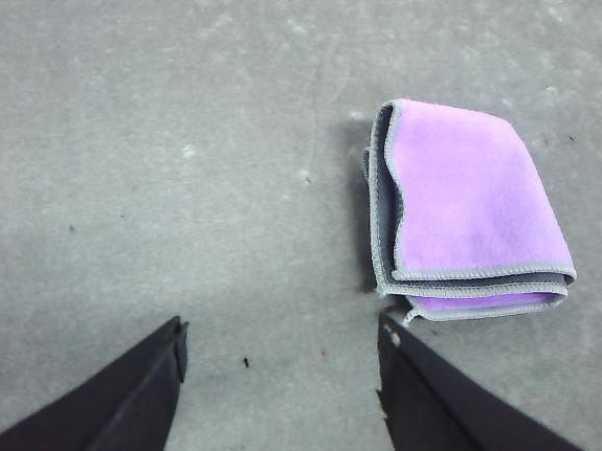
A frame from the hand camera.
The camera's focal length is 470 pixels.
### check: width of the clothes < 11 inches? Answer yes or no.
yes

